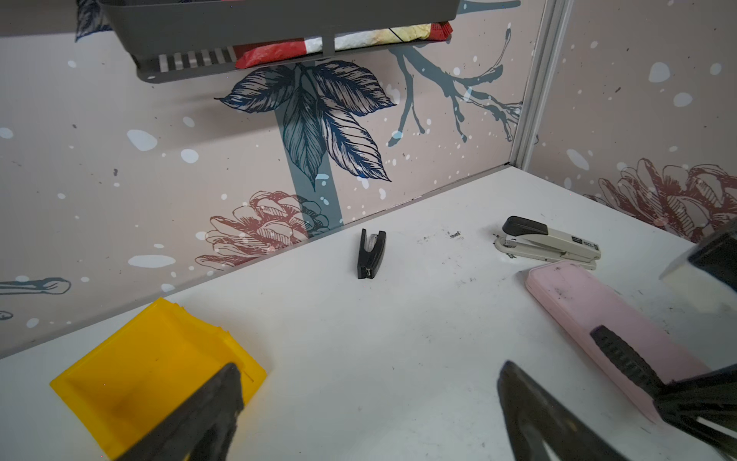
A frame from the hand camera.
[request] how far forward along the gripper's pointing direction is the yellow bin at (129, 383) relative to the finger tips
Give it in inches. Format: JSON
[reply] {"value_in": 6}
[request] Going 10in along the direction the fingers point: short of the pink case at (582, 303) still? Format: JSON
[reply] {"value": false}
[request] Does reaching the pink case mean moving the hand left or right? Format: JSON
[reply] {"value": "right"}
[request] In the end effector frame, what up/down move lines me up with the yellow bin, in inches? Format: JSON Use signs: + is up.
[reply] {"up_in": -9}
